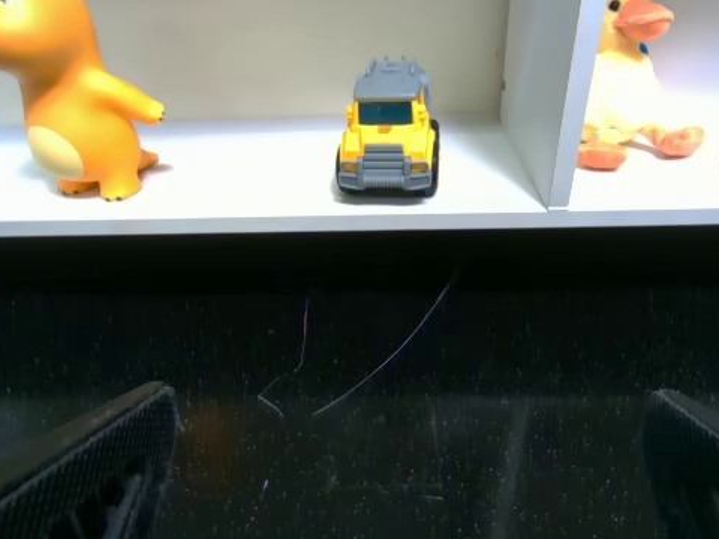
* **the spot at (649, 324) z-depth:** 34 cm
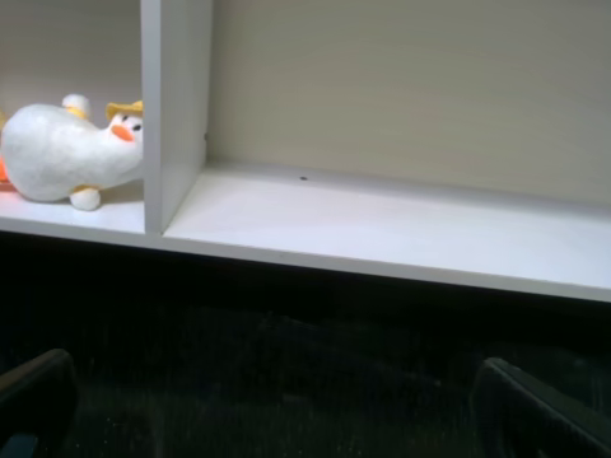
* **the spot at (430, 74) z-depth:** 46 cm
